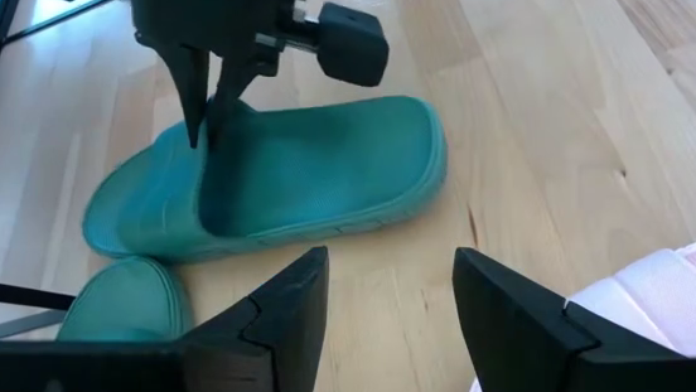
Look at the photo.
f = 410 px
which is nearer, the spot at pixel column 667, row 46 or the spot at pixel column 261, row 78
The spot at pixel column 667, row 46
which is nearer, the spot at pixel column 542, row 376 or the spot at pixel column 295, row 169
The spot at pixel column 542, row 376
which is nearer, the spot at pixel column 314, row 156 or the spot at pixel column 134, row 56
The spot at pixel column 314, row 156
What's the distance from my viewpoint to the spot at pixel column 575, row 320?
0.065 metres
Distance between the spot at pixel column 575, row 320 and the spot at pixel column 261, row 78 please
0.330 metres
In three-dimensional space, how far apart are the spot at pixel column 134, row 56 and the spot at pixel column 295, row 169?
0.275 metres
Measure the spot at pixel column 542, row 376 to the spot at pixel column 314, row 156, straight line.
0.221 metres
